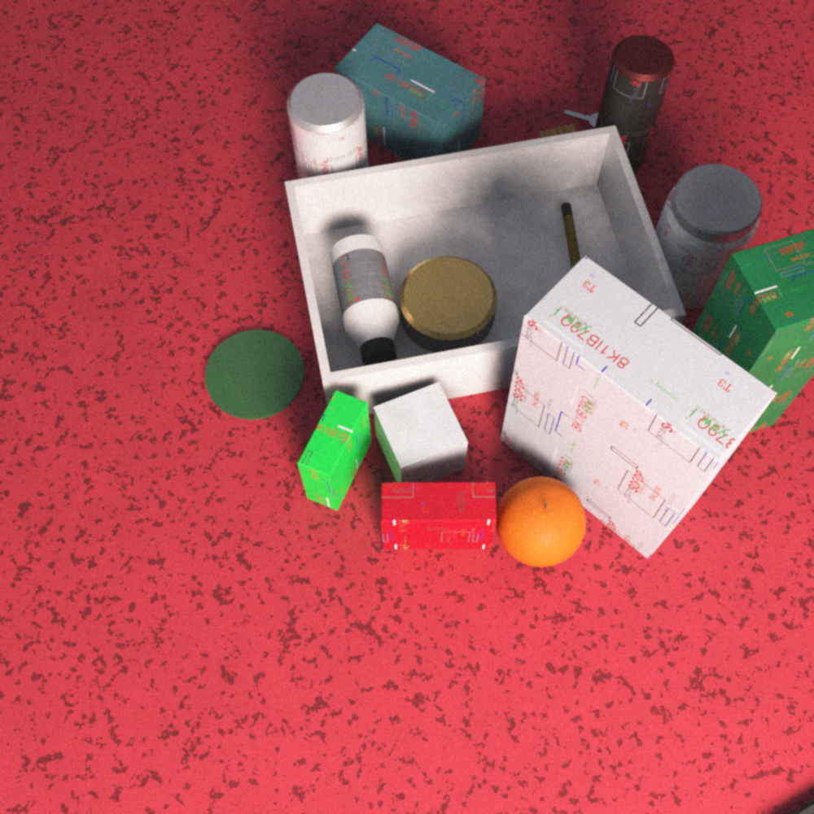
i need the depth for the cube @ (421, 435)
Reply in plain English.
31.2 inches, roughly.
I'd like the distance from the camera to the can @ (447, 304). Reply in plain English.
About 34.1 inches from the camera.
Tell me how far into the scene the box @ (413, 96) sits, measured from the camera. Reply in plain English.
About 35.9 inches.
